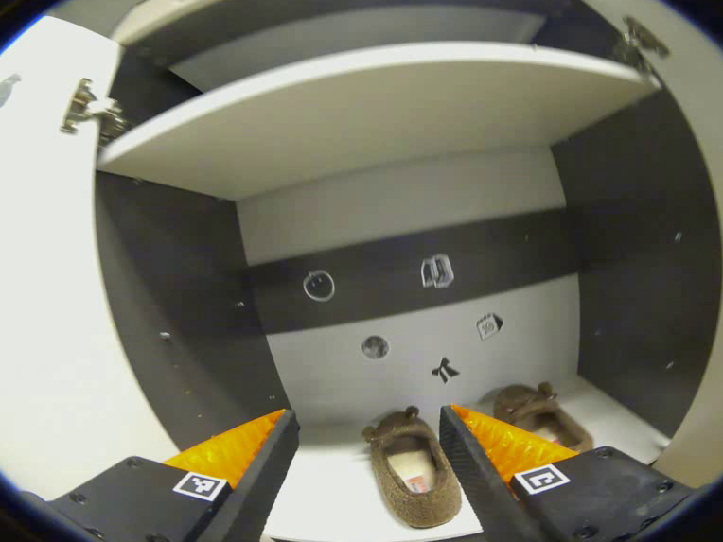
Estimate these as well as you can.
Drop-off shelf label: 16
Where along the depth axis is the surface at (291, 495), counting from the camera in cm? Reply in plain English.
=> The distance from the camera to the surface at (291, 495) comes out to 26.9 cm.
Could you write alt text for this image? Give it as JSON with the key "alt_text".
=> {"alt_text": "Wide-angle view of a gripper in front of an open black and white cabinet with brown slippers at the bottom"}
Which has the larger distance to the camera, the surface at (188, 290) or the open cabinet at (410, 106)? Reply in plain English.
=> Looking at the surface at (188, 290) and the open cabinet at (410, 106), the one further back is the surface at (188, 290).
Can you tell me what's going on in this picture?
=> A gripper with orange pads reaches into an open cabinet where a pair of fuzzy brown slippers sits on the bottom, with small stickers on the back panel.
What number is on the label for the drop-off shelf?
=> The drop-off shelf label is 16.
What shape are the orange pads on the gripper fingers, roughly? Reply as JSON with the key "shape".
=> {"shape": "triangular"}
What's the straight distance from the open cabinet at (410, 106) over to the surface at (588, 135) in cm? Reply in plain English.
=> The open cabinet at (410, 106) and the surface at (588, 135) sit about 26.1 cm from each other.
